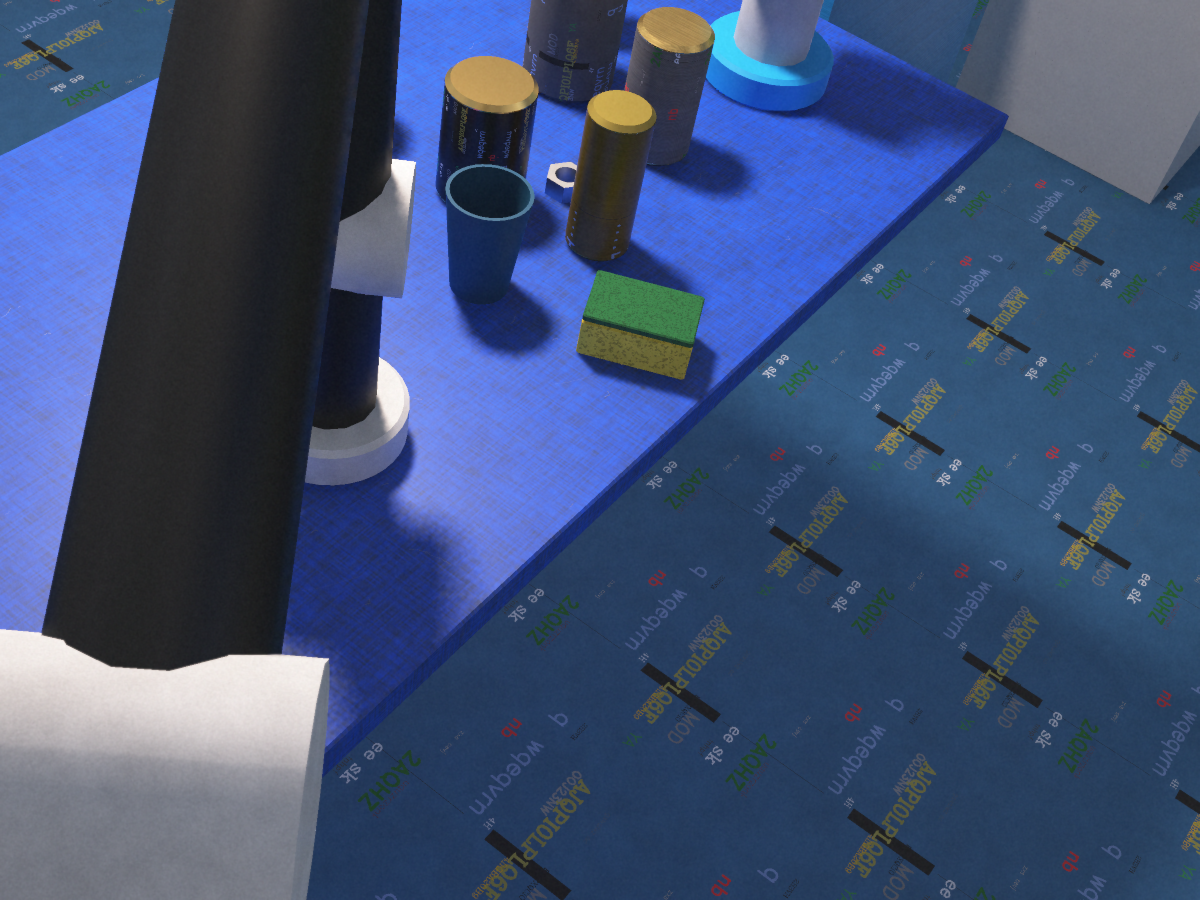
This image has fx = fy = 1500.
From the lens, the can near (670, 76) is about 1.24 m away.
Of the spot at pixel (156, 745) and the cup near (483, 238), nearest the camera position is the spot at pixel (156, 745).
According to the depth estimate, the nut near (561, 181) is 1.25 m from the camera.
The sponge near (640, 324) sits 1.11 m from the camera.
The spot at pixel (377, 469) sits 1.02 m from the camera.
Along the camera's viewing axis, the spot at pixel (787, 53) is 1.38 m out.
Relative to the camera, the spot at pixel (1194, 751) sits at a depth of 2.10 m.
